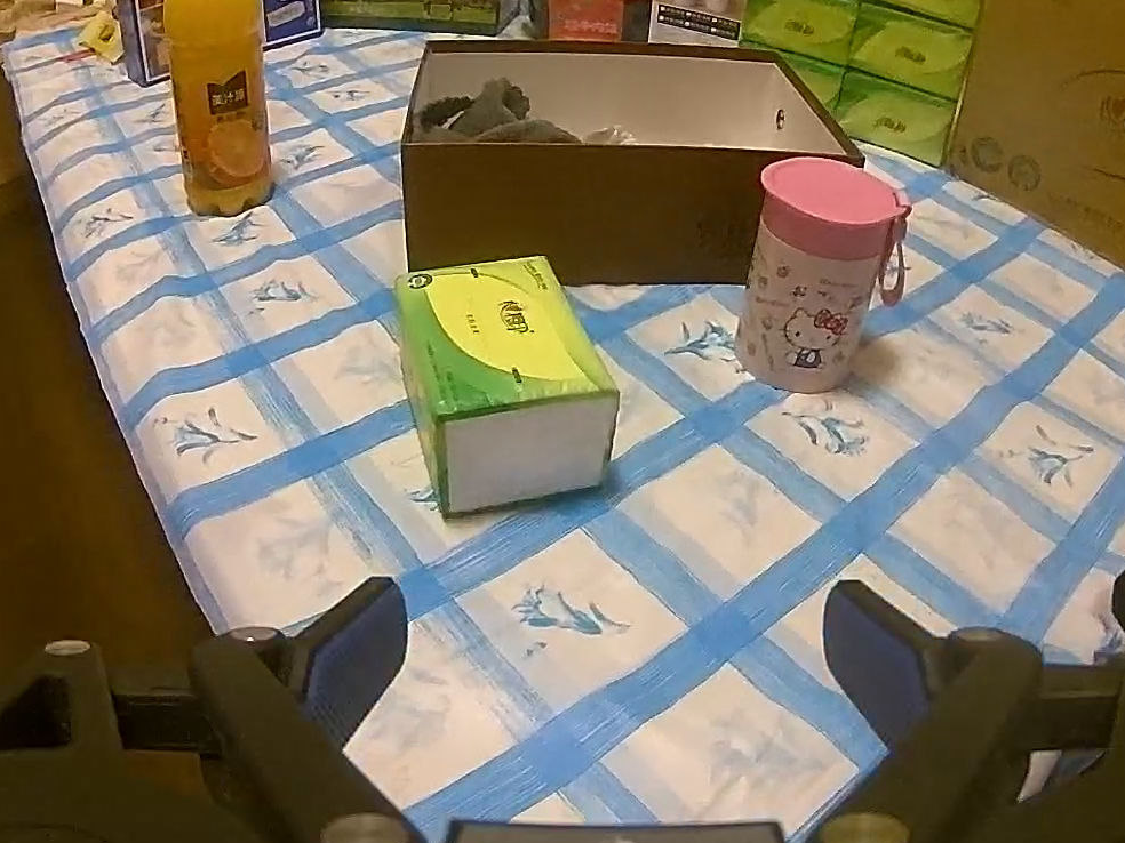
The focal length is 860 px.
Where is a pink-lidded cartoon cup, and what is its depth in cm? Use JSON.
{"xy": [832, 226], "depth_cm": 49.7}
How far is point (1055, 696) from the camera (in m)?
0.086
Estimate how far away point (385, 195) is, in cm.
74.2
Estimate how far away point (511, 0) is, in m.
1.144
